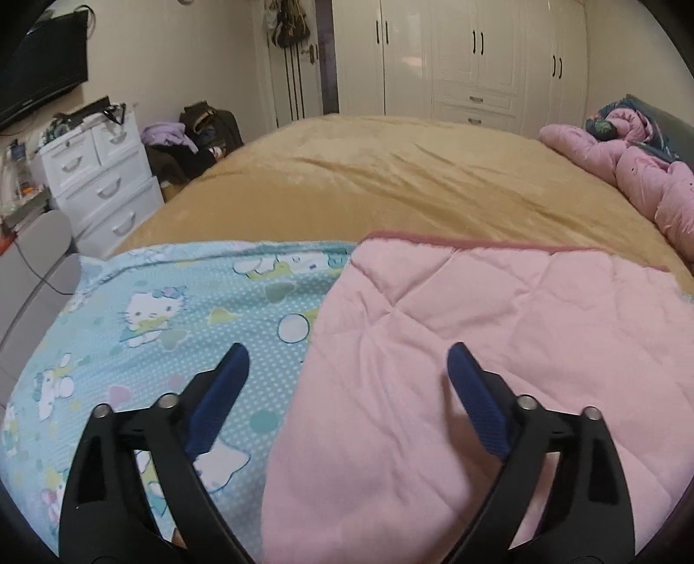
| estimated depth of the pink quilted garment seen at (477,339) | 13.5 centimetres |
| range the tan bedspread seen at (391,191) to the pink quilted garment seen at (477,339) | 37.1 centimetres |
| farther item, point (312,465) vs the tan bedspread seen at (391,191) | The tan bedspread seen at (391,191) |
| range offset point (390,73) behind point (510,415) | 167.6 centimetres |
